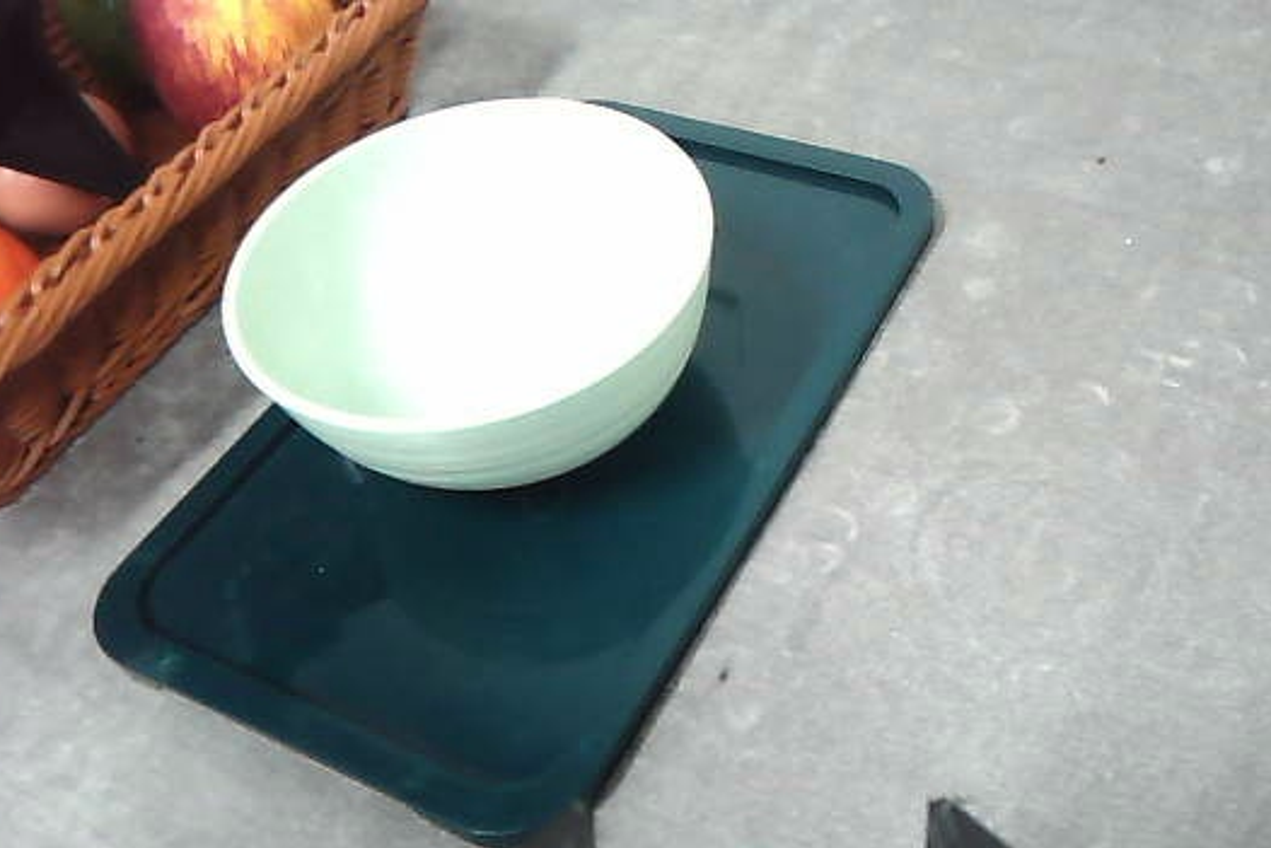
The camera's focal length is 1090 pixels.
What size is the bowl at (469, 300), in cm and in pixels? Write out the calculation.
Actual size ≈ 12.9 cm
Opposite edges: (223, 294), (704, 294)
Size in the image = 704 − 223 = 481 px
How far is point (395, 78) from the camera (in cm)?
41.7
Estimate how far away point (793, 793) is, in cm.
26.9
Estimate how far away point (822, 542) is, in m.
0.310
